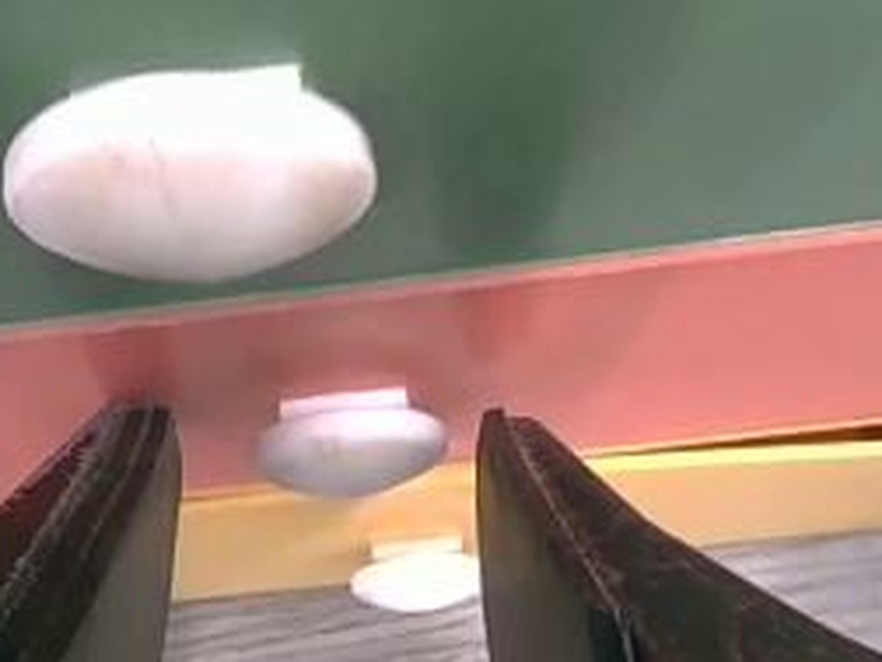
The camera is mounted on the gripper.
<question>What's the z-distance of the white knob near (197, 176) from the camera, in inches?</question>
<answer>3.0 in, roughly.</answer>
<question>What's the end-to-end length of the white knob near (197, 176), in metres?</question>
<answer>I make the white knob near (197, 176) about 0.021 m.</answer>
